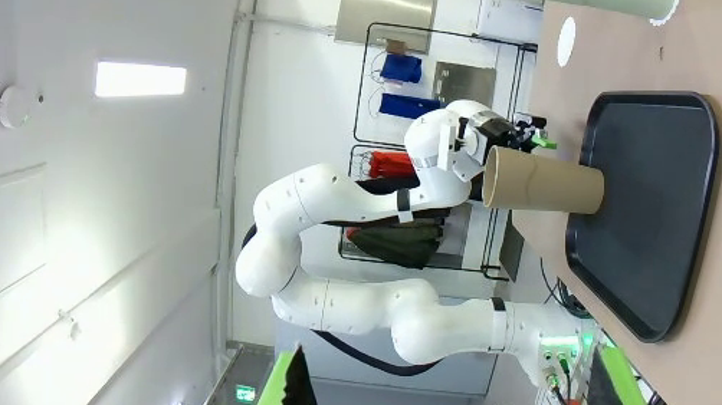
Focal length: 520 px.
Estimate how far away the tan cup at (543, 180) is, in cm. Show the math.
True size ≈ 8.0 cm
Edges: (541, 210), (546, 151)
Size in pixels = √((546 − 541)² + (210 − 151)²) = 59 px
Distance = focal length × true size ÷ size in pixels = 520 × 8.0 ÷ 59 = 70.5 cm
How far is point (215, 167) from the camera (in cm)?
412.7
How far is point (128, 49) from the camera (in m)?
2.538
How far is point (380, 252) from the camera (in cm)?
422.1
